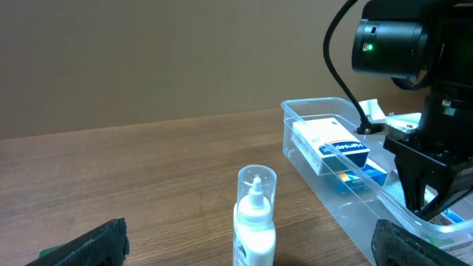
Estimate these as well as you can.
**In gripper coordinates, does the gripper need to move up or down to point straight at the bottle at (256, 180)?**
Down.

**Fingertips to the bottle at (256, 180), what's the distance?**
Approximately 9.5 centimeters.

